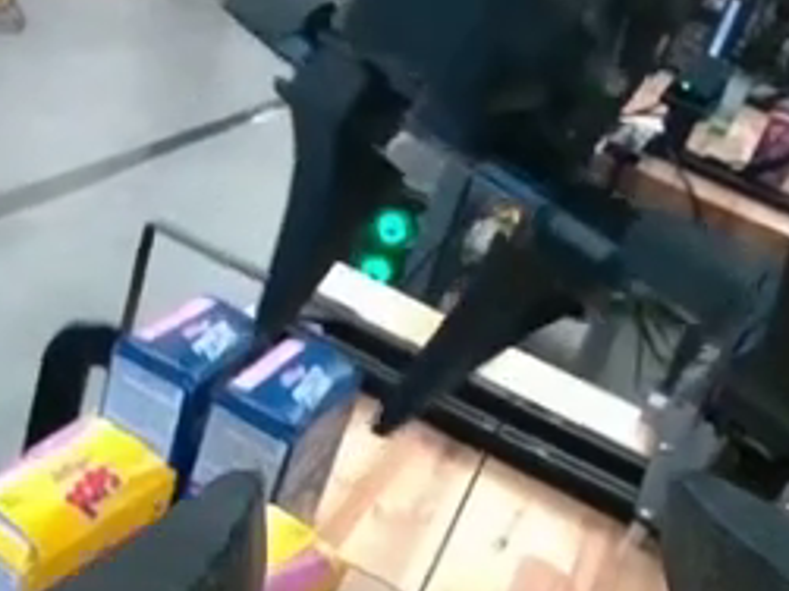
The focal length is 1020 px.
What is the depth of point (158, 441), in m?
0.440
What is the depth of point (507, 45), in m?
0.264
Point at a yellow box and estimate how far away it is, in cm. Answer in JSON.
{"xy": [306, 570], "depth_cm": 34.9}
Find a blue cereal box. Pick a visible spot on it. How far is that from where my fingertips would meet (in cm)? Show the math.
Where the fingertips would meet: pixel (481, 522), depth: about 11.0 cm
Blue cereal box: pixel (180, 353), depth: about 43.8 cm
Ahead = object depth - fingertip depth = 43.8 - 11.0 = 32.8 cm
Right of the fingertips: about -9.9 cm
Down from the fingertips: about -1.5 cm
Distance = sqrt(ahead^2 + right^2 + down^2) = sqrt(32.8^2 + (-9.9)^2 + (-1.5)^2) = 34.3 cm
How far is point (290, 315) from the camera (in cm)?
33.4
